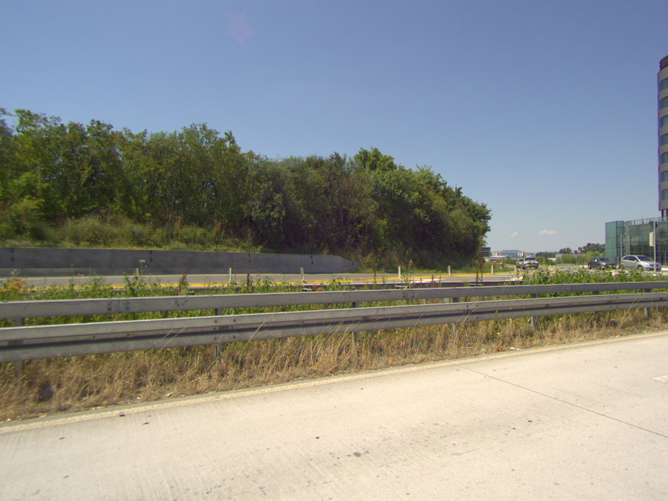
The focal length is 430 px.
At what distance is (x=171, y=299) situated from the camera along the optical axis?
5.07 metres

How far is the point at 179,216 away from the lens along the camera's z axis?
918 inches

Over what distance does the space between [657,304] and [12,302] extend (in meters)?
13.0

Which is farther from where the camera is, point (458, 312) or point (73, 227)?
point (73, 227)

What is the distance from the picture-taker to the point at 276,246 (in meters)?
25.6

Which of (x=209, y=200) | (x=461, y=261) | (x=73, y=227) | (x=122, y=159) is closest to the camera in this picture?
(x=73, y=227)

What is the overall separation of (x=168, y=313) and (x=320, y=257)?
869 inches

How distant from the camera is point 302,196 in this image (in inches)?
1152

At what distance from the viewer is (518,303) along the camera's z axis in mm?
7673

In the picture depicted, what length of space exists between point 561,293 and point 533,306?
2163 millimetres

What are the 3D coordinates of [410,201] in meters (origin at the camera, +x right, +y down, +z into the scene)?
(6.17, -3.84, 34.76)

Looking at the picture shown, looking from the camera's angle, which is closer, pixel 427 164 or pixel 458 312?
pixel 458 312

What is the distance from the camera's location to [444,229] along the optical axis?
48934mm

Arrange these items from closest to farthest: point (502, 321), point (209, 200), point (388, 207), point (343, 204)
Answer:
point (502, 321) < point (209, 200) < point (343, 204) < point (388, 207)

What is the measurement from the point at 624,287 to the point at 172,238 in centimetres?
1924

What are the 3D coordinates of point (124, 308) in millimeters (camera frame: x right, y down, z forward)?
(-2300, 613, 4846)

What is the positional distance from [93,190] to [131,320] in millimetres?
18872

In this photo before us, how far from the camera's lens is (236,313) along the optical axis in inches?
206

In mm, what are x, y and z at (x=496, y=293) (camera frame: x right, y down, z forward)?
(2903, 726, 7641)

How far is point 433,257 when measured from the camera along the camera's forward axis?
36857mm

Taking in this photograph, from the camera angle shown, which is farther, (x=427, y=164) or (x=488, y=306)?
(x=427, y=164)

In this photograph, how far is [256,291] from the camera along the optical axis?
21.5 ft

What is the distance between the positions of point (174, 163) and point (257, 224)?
5.46m
